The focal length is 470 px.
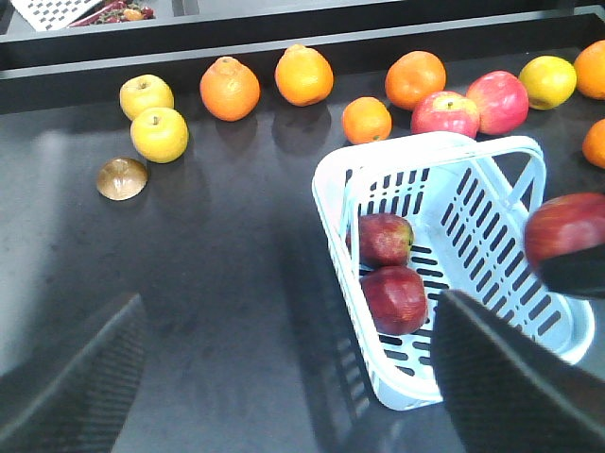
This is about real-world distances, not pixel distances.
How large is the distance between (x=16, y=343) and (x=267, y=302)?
11.47 inches

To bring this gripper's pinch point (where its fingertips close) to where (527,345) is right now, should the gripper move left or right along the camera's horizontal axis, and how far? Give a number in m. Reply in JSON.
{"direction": "right", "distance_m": 0.044}

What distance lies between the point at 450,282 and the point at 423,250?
0.054 metres

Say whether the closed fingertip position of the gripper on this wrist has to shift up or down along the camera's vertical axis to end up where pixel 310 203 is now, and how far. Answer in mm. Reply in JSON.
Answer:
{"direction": "up", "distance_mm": 34}

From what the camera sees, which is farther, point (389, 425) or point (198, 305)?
point (198, 305)

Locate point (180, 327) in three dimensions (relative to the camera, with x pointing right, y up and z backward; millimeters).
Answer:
(-131, -143, -552)

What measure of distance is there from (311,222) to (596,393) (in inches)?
22.46

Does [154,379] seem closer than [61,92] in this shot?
Yes

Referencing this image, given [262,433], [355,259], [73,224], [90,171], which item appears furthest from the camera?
[90,171]

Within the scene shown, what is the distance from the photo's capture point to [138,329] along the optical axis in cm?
9.8

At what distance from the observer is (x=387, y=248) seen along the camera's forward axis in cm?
54.5

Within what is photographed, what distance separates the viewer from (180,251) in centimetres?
61.7

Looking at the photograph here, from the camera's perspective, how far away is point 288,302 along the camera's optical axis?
22.44 inches

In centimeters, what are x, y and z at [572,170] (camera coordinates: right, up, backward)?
(41.0, 5.3, -69.0)

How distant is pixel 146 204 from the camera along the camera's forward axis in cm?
66.6

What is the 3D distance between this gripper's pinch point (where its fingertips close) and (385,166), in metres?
0.295

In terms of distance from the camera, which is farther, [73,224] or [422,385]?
[73,224]

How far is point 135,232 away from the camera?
0.636 meters

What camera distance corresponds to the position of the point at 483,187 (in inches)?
20.10

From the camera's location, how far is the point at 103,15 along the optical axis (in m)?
0.913

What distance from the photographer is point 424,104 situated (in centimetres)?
67.6

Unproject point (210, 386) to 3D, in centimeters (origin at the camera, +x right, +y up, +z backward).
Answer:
(-8.8, -19.6, -51.1)

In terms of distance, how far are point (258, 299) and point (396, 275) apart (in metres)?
0.171

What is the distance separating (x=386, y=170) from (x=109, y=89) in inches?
22.55

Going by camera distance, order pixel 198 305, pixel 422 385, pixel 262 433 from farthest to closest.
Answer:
1. pixel 198 305
2. pixel 262 433
3. pixel 422 385

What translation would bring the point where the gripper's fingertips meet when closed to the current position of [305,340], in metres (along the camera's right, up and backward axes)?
(0.016, -0.125, -0.420)

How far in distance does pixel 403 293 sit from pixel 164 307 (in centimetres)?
28.4
